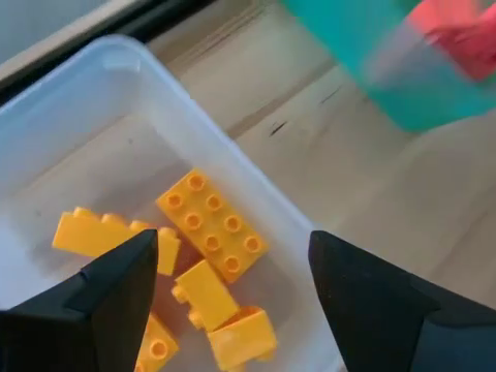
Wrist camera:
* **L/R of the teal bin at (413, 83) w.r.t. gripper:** right
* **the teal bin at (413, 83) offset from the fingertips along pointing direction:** 12.0 centimetres
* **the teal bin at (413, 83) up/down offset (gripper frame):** 4.7 centimetres up
